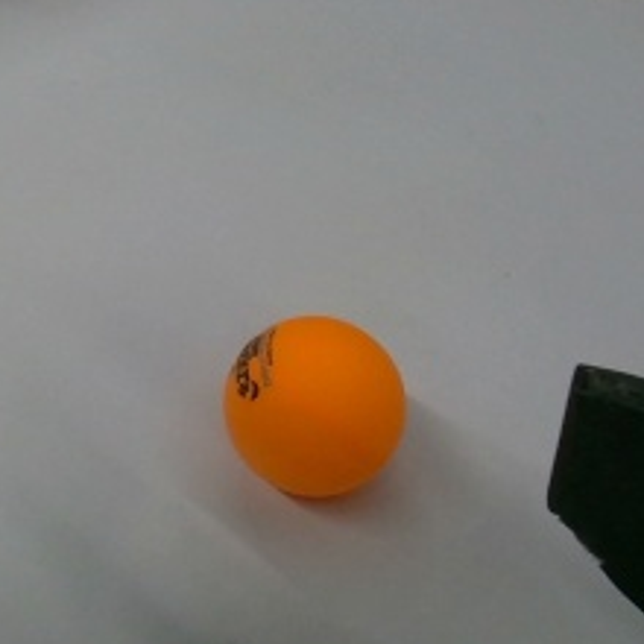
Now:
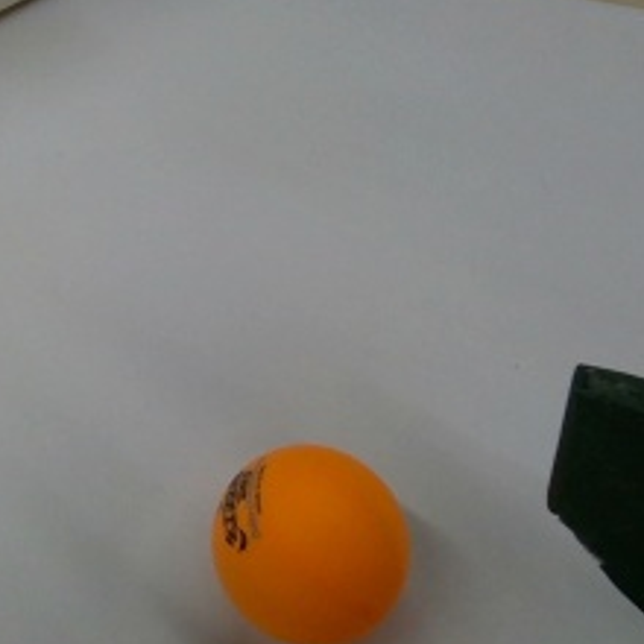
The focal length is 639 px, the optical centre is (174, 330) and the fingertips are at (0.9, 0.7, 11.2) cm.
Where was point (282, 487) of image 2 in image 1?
[292, 345]
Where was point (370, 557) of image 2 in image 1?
[371, 406]
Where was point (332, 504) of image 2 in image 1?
[339, 359]
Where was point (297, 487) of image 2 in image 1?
[306, 345]
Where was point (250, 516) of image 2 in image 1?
[262, 368]
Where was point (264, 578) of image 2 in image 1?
[273, 422]
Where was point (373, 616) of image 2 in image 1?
[371, 462]
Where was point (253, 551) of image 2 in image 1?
[264, 398]
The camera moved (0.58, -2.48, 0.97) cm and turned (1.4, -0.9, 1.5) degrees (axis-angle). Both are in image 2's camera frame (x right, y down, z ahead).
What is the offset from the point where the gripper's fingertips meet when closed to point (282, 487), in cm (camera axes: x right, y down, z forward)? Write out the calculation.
Match in image 1: (292, 345)
Lens distortion: small
Without the rotation = (292, 345) rotated by (-1.4, 0.9, -1.5) degrees = (303, 357)
Disparity in y = 357 - 487 = -130 px
Pixels from centre = 357 - 330 = 27 px
Depth = (focal length * move down - pixels from centre * move ahead) / disparity = (639 * (-2.48) - 27 * 0.97) / (-130) = (-1584.72 - 26.19) / (-130) = -1610.91 / (-130) = 12.4 cm
Right of the camera = (x - centre x) * depth / focal length = (282 - 174) * 12.4 / 639 = 2.1 cm
Down from the camera = (y - centre y) * depth / focal length = (487 - 330) * 12.4 / 639 = 3.0 cm
From the fingertips = (right, down, depth) - fingertips = (2.1, 3.0, 12.4) - (0.9, 0.7, 11.2) = (1.2, 2.3, 1.2) cm
Would closing now pinch that exact spot? no
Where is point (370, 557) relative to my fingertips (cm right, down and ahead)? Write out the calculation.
Match in image 1: (371, 406)
Lens distortion: small
Without the rotation = (371, 406) rotated by (-1.4, 0.9, -1.5) degrees = (385, 417)
Disparity in y = 417 - 557 = -140 px
Pixels from centre = 417 - 330 = 87 px
Depth = (focal length * move down - pixels from centre * move ahead) / disparity = (639 * (-2.48) - 87 * 0.97) / (-140) = (-1584.72 - 84.39) / (-140) = -1669.11 / (-140) = 11.9 cm
Right of the camera = (x - centre x) * depth / focal length = (370 - 174) * 11.9 / 639 = 3.7 cm
Down from the camera = (y - centre y) * depth / focal length = (557 - 330) * 11.9 / 639 = 4.2 cm
From the fingertips = (right, down, depth) - fingertips = (3.7, 4.2, 11.9) - (0.9, 0.7, 11.2) = (2.8, 3.5, 0.7) cm
Would closing now pinch that exact spot? no
